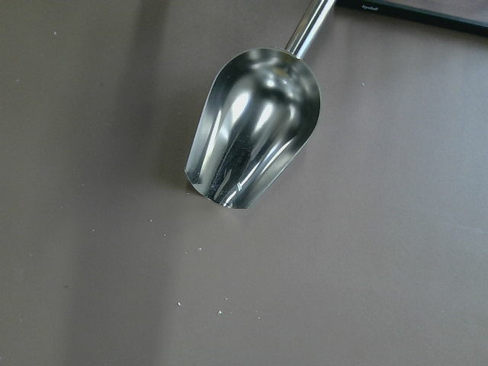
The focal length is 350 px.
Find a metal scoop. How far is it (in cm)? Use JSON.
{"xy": [255, 130], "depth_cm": 32.0}
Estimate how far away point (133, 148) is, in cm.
33.6
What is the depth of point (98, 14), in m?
0.34
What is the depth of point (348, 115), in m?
0.35
